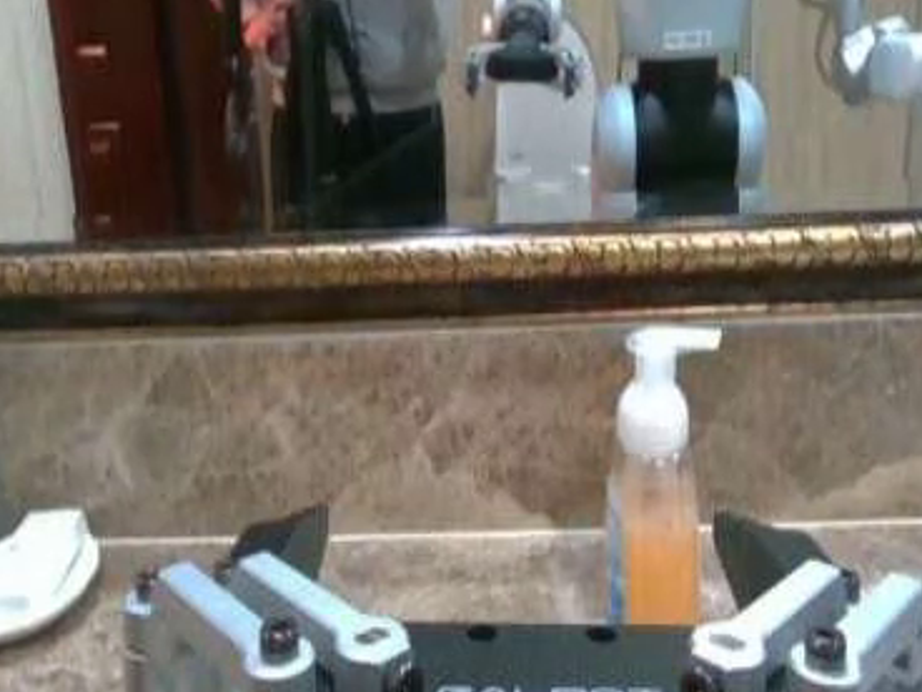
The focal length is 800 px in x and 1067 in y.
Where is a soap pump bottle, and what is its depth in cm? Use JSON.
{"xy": [662, 482], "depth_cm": 38.8}
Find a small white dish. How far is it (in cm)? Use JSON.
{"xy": [21, 572], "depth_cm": 45.2}
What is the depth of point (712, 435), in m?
0.48
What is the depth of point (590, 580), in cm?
45.7
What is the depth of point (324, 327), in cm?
48.3
